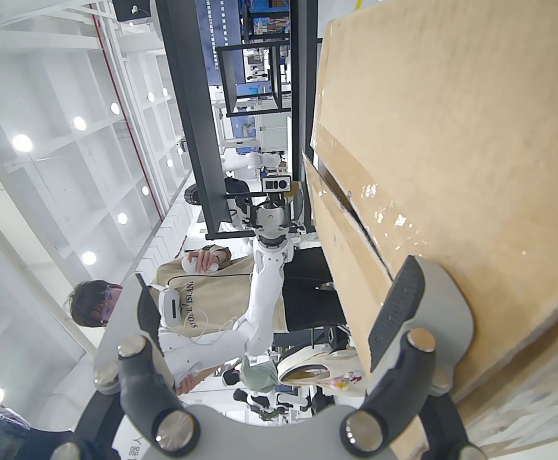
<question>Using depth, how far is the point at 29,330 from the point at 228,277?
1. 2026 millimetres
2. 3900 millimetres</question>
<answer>2.</answer>
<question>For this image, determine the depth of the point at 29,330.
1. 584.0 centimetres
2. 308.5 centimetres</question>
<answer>2.</answer>
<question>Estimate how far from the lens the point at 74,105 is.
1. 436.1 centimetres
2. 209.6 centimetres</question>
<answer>1.</answer>
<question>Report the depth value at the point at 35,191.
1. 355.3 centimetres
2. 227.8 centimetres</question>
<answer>1.</answer>
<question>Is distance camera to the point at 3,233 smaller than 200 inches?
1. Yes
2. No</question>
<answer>1.</answer>
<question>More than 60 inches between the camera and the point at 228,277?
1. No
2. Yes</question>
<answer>1.</answer>
